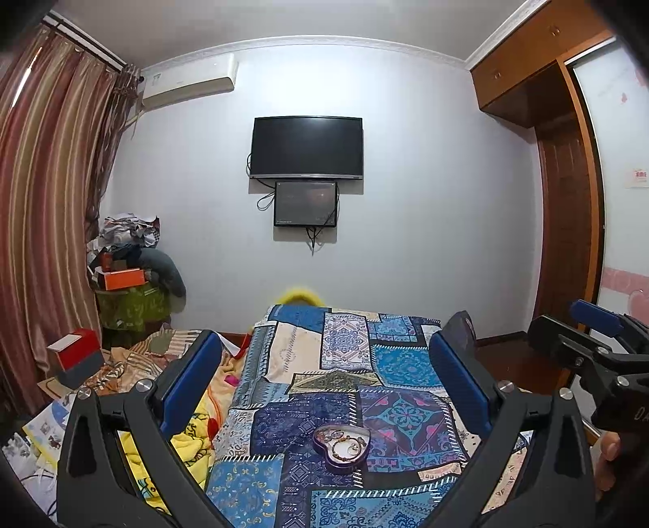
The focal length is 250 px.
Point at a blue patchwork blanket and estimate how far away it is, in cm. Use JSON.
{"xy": [349, 386], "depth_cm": 53.1}
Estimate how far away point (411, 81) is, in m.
1.487
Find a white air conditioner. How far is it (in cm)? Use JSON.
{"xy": [191, 81], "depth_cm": 130.8}
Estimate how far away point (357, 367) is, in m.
0.725
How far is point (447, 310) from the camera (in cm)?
171.7
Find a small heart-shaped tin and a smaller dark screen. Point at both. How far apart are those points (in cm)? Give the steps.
Small heart-shaped tin: pixel (342, 445), depth ≈ 33.6 cm
Smaller dark screen: pixel (305, 204), depth ≈ 151.7 cm
Gap in the image plane ≈ 68.0 cm
Depth gap = 151.7 − 33.6 = 118.1 cm
Distance = √(gap in the image plane² + depth gap²) = √(68.0² + 118.1²) = 136.3 cm
